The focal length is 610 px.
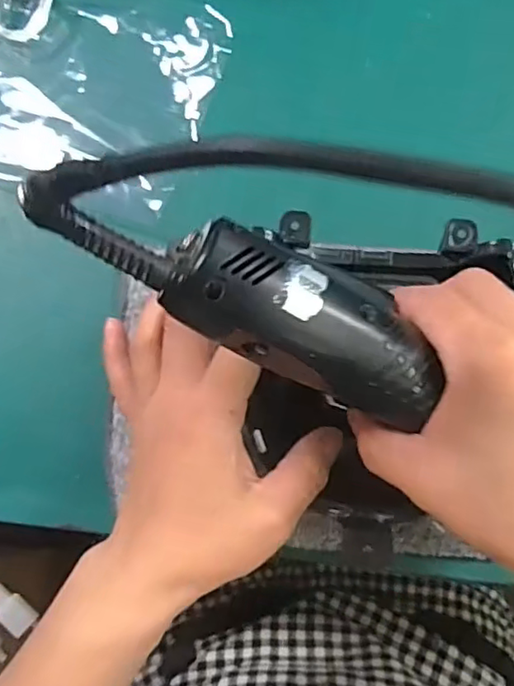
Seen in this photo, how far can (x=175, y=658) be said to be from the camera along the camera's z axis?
461 mm

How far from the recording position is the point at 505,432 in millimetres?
185

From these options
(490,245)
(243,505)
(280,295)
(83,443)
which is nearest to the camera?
(280,295)

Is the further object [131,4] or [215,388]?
[131,4]

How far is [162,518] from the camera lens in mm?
239

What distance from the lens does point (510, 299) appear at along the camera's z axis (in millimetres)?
213

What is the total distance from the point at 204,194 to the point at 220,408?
0.153m

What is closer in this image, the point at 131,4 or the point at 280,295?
the point at 280,295

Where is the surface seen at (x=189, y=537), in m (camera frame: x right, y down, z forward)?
(-0.026, 0.076, 0.237)

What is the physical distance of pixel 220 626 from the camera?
488 mm

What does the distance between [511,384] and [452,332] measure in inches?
1.04

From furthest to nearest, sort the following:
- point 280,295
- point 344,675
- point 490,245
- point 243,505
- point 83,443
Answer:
point 344,675 → point 83,443 → point 490,245 → point 243,505 → point 280,295

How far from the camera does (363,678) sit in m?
0.404

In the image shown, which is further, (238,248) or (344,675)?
(344,675)

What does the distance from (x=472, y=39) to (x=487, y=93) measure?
3.5 centimetres

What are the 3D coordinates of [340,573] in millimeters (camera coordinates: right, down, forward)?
(74, 203, 534)

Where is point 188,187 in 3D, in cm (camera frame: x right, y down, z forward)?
(-3.8, -8.7, 34.4)

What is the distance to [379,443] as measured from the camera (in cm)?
22.7

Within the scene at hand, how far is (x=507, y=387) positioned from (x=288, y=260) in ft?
0.262

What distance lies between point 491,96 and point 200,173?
178 mm

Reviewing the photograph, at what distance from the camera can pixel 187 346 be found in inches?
10.26

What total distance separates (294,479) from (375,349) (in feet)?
0.258

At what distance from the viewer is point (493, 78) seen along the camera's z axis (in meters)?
0.356
